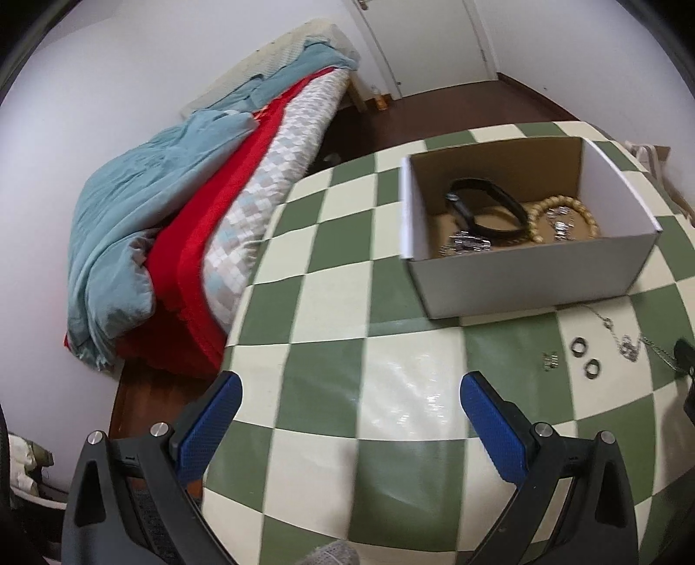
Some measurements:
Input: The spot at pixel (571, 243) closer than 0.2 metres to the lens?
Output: Yes
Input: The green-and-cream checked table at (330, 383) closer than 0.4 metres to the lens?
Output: Yes
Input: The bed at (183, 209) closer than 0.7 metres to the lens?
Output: Yes
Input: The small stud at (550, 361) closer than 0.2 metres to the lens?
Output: Yes
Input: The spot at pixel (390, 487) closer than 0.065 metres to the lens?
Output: No
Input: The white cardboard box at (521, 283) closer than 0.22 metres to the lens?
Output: Yes
